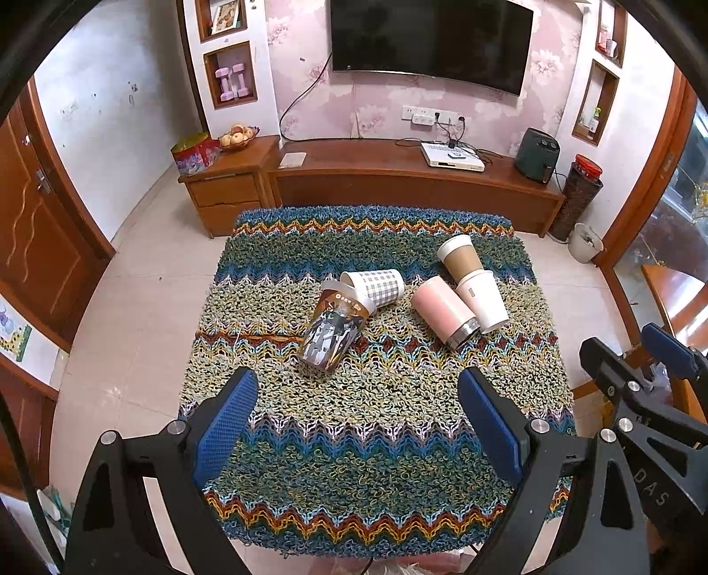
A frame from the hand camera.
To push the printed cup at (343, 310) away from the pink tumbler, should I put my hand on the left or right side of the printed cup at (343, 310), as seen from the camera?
Right.
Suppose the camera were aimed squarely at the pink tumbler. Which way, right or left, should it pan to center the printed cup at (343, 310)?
Left.
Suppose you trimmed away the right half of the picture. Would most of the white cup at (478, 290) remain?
No.
